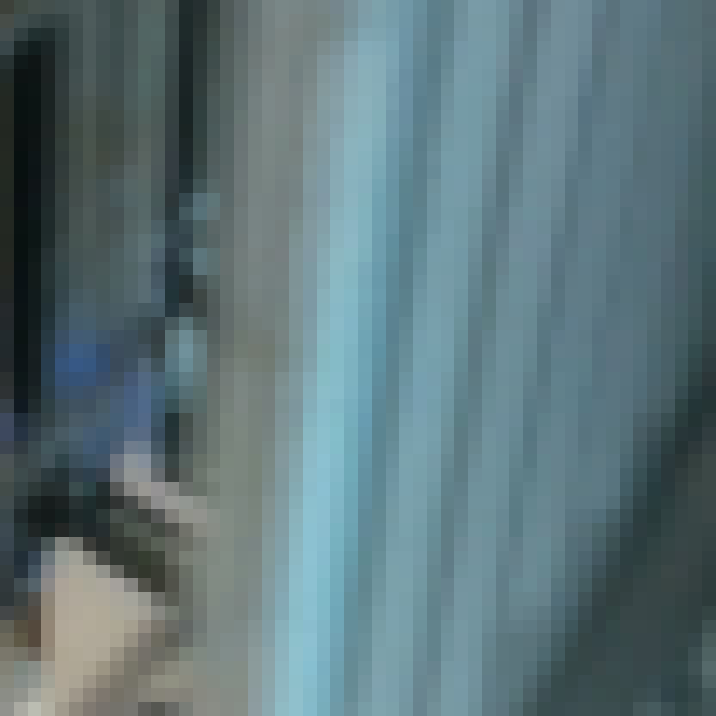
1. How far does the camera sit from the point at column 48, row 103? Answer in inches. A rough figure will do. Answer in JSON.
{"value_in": 10}
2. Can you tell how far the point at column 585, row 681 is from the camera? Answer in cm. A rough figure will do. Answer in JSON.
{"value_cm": 24}
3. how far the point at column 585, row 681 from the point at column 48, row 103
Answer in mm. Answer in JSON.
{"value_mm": 101}
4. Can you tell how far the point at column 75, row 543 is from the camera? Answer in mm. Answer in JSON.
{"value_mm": 281}
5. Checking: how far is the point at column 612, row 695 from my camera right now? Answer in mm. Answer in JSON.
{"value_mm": 243}
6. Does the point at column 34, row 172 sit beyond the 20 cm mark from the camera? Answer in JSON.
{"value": true}
